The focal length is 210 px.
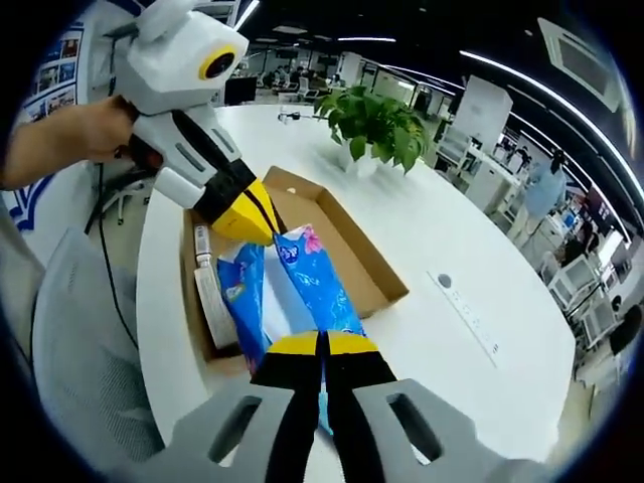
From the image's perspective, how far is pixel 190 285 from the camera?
225 millimetres

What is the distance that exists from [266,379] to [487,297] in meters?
0.57

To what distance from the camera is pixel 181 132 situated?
0.11 m

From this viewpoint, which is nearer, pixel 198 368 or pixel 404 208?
pixel 198 368

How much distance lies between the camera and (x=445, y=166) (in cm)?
300.6

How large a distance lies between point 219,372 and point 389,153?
25.82 inches

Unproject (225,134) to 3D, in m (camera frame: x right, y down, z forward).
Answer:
(-0.079, -0.085, 0.146)

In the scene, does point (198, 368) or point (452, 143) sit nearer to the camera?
point (198, 368)

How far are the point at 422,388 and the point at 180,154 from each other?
6.39 inches

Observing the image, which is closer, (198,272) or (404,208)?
(198,272)

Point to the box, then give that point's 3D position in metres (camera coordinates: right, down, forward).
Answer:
(347, 238), at (0.049, 0.002, 0.418)

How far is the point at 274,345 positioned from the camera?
0.09m

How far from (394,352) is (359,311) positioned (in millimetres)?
111

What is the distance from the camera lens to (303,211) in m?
0.40

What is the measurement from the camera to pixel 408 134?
50.4cm

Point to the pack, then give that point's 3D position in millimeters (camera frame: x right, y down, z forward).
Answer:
(307,287), at (-10, 33, 138)

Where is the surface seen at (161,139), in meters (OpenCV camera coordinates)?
(-0.096, -0.059, 0.089)

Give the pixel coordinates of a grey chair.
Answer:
(70, 332)

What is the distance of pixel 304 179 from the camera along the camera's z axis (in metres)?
0.44

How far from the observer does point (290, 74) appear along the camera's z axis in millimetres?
4685
